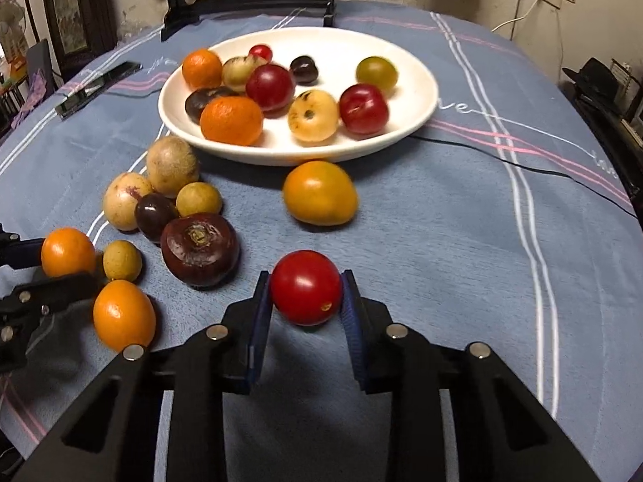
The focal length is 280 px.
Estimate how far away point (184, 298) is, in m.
0.14
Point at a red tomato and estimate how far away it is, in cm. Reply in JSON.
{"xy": [306, 287], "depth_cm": 10.1}
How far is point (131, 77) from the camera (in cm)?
32.6
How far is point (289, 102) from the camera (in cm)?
23.8
